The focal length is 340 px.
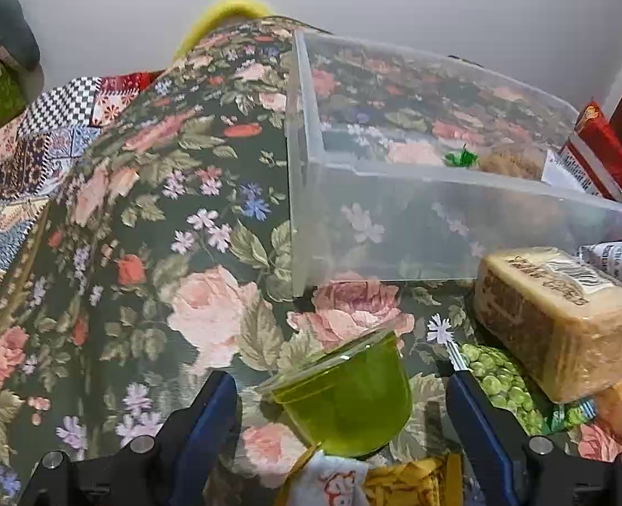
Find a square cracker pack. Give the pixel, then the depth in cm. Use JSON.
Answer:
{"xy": [554, 316], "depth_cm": 9.4}

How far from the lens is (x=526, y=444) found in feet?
0.199

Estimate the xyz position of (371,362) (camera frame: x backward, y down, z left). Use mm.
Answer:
(-104, 35, -19)

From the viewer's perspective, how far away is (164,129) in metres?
0.246

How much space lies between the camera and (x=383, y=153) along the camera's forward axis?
9.22 inches

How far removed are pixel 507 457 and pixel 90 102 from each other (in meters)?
0.869

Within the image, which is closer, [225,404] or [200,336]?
[225,404]

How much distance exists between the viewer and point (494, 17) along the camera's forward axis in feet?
3.563

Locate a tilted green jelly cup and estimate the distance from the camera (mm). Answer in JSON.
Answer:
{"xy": [348, 400], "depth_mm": 102}

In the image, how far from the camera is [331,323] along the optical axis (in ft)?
0.500

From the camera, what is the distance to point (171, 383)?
12.4 centimetres

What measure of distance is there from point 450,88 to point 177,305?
240mm

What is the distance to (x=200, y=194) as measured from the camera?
0.625 feet

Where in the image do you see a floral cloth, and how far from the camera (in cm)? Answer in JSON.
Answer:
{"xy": [147, 271], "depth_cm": 15.3}

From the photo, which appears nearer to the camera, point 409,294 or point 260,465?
point 260,465

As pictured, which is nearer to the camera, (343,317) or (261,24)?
(343,317)

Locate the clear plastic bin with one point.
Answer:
[426, 188]

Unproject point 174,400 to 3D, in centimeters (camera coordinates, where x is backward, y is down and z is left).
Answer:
(-12.0, 5.7, 5.6)

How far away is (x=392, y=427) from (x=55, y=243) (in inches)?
11.29

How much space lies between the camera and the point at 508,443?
6.3 cm

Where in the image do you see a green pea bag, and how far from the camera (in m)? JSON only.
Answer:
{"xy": [504, 389], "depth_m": 0.108}

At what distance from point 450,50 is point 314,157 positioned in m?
1.556

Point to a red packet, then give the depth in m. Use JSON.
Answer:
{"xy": [616, 154], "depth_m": 0.164}
